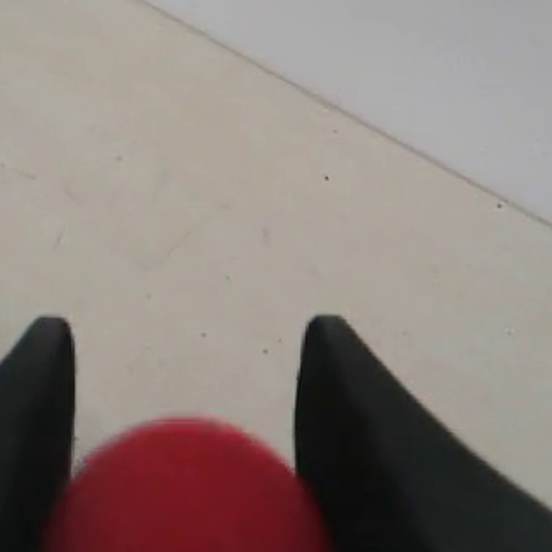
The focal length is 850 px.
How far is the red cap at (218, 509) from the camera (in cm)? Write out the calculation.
Real span ≈ 3.0 cm
Edge pixels: (54, 509), (316, 509)
Span in the image = 316 − 54 = 262 px
Distance from the camera = focal length × real span ÷ span in the image = 850 × 3.0 ÷ 262 = 9.7 cm
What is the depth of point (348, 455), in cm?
9.2
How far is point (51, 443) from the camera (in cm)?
10.0
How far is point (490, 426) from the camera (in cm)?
32.1
